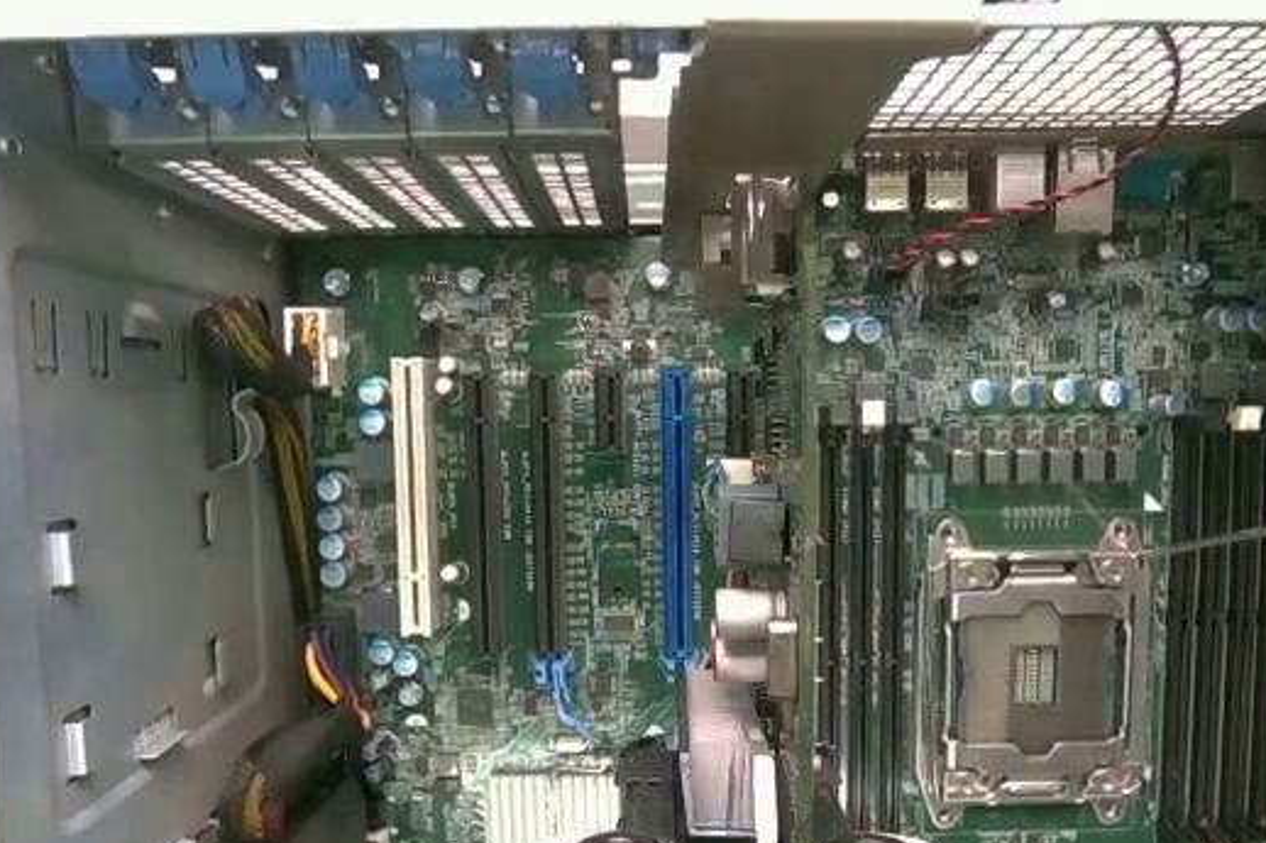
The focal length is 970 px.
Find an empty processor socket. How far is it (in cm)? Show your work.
Pixel: (1037, 670)
Endpoints: (1031, 547), (1034, 801)
Apparent size = √((1034 − 1031)² + (801 − 547)²) = 254 px
Actual size ≈ 8.4 cm
Distance from the camera = focal length × actual size / apparent size = 970 × 8.4 / 254 = 32.1 cm
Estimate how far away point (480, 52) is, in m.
0.173
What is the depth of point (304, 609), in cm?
30.0
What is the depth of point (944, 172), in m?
0.284
